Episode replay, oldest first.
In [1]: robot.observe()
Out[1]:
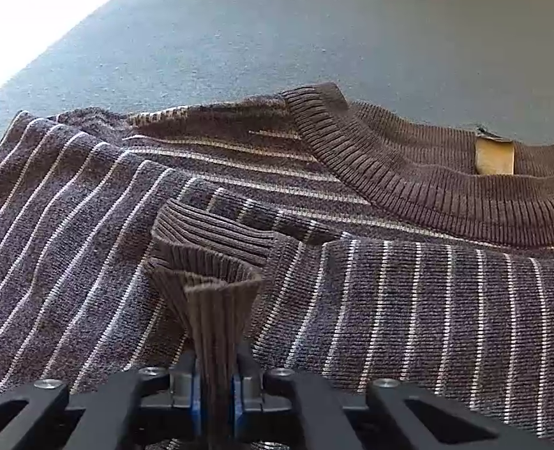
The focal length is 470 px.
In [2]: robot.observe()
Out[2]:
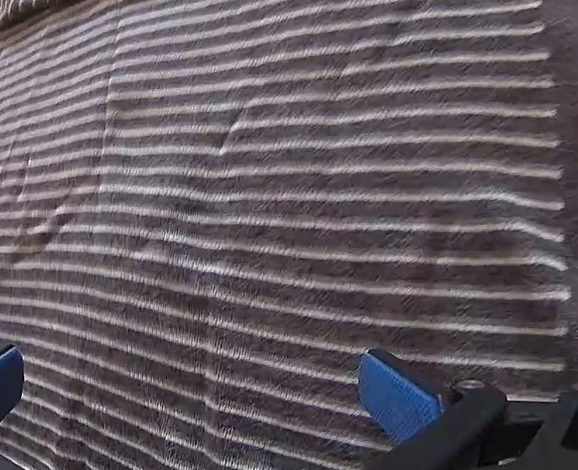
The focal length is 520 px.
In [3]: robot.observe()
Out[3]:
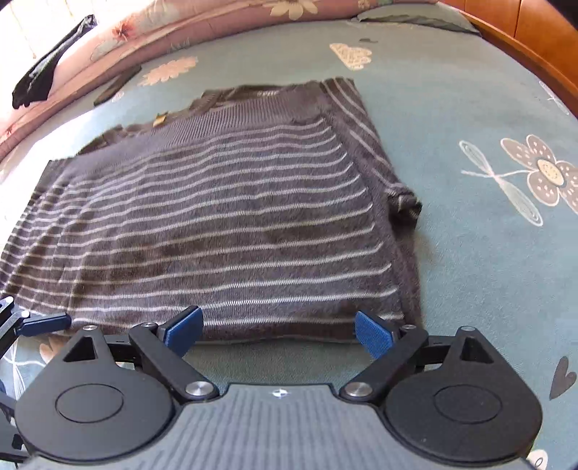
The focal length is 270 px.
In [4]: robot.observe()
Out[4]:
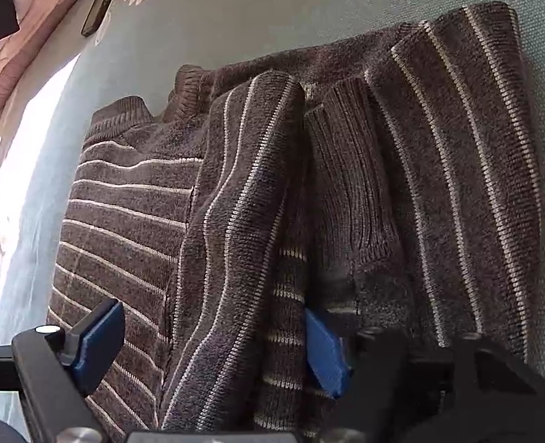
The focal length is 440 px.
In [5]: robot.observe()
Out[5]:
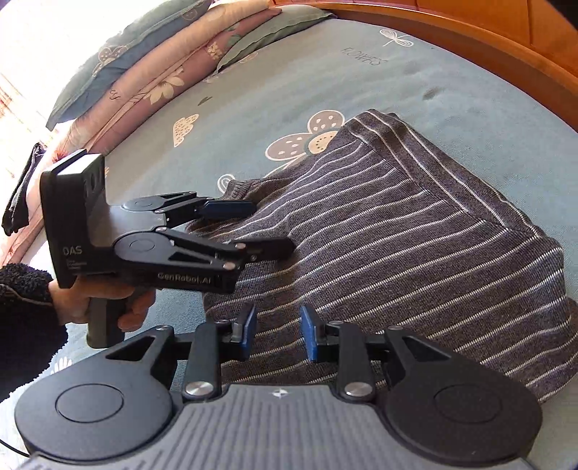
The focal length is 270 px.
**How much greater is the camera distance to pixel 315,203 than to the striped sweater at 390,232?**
Approx. 47 mm.

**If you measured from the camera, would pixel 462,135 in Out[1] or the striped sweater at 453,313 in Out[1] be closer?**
The striped sweater at 453,313 in Out[1].

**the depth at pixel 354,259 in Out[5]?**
Approx. 180 mm.

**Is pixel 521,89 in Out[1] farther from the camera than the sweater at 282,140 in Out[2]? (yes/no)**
Yes.

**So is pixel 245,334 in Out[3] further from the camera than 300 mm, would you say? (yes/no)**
No.

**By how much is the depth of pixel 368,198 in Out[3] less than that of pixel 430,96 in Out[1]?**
71 mm.

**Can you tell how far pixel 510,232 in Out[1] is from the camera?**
Approx. 196 mm.

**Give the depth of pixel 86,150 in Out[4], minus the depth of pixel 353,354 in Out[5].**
222 mm.

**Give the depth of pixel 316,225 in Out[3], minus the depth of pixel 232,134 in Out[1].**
-35 mm.

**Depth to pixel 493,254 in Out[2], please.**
Approx. 152 mm.

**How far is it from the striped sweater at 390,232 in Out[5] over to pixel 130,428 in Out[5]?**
Approx. 183 mm.

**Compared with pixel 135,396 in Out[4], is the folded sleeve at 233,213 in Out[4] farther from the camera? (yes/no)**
No.

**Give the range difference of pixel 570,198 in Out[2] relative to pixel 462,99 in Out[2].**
Approx. -24 mm.

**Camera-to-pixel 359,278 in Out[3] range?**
Approx. 171 mm.

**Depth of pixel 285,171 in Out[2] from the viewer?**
Approx. 195 mm.

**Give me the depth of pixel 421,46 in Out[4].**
Approx. 132 mm.

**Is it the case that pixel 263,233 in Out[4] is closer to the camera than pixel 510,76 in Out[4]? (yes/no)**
No.

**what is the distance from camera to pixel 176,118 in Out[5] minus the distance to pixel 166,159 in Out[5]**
Approx. 117 mm.

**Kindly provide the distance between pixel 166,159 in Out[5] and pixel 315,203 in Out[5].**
Approx. 378 mm.

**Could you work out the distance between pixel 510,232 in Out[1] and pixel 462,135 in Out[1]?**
Approx. 65 mm.

